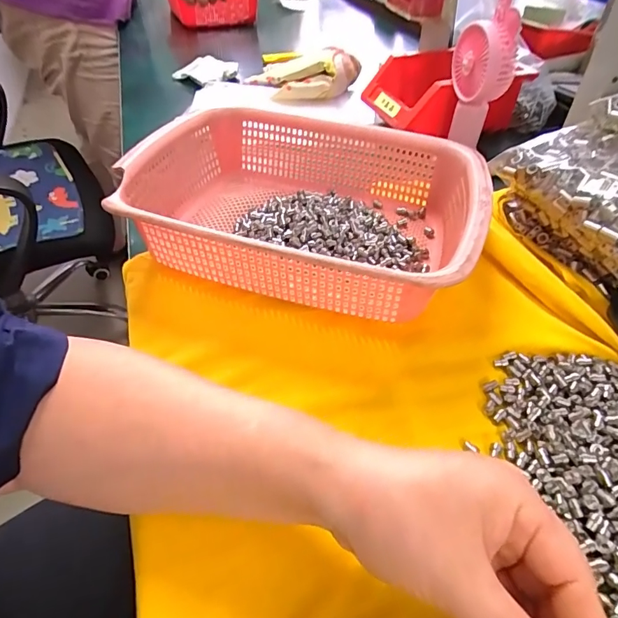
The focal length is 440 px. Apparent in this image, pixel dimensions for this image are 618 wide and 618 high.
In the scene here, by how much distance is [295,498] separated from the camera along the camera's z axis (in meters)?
0.195

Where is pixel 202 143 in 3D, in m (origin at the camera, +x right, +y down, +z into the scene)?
(-0.109, -0.171, 0.455)

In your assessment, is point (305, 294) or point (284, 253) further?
point (305, 294)

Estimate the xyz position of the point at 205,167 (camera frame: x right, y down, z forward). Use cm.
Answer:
(-10.9, -14.9, 46.6)

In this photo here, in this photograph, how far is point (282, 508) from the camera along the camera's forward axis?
0.660 ft

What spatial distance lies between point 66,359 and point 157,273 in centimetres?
15.4

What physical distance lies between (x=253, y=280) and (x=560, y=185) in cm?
25.4

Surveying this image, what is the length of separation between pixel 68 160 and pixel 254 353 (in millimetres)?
1134

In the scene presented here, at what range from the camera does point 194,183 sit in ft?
1.500

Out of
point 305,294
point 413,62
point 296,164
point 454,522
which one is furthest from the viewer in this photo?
point 413,62

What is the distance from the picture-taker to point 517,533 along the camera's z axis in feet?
0.550

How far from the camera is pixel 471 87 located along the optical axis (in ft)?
1.570

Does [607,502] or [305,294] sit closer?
[607,502]

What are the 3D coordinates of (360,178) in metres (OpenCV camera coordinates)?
(0.054, -0.138, 0.466)

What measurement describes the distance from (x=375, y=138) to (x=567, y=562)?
384 millimetres

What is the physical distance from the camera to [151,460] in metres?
0.217

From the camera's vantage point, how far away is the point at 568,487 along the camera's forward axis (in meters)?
0.260

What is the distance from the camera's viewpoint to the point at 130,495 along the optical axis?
23.0 cm

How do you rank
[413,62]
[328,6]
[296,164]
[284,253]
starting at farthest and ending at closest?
1. [328,6]
2. [413,62]
3. [296,164]
4. [284,253]

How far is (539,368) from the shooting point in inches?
12.80

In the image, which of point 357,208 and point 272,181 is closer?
point 357,208

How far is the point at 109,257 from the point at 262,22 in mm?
858

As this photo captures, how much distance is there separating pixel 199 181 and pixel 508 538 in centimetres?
41.5
